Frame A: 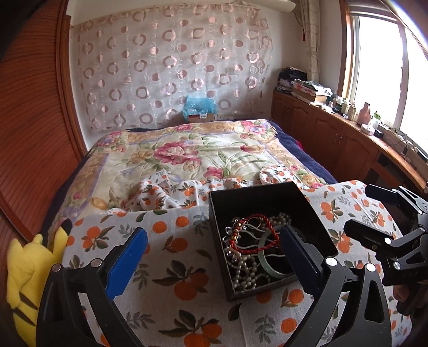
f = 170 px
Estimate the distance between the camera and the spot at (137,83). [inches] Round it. about 56 inches
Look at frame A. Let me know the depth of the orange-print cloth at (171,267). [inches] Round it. about 7 inches
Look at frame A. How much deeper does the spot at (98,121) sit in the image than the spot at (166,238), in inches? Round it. about 51 inches
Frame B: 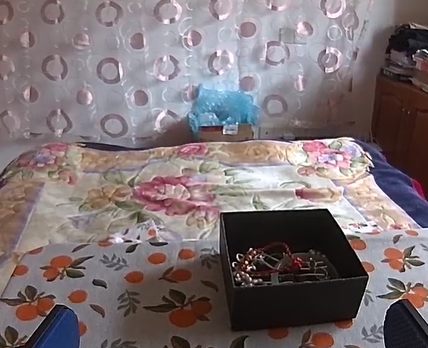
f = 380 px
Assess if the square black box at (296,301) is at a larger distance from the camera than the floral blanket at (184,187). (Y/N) N
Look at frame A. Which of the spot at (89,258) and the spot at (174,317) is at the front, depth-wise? the spot at (174,317)
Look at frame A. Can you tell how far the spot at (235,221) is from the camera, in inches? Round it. about 8 inches
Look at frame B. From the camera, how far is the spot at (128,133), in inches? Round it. about 86 inches
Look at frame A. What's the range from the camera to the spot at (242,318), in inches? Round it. about 5 inches
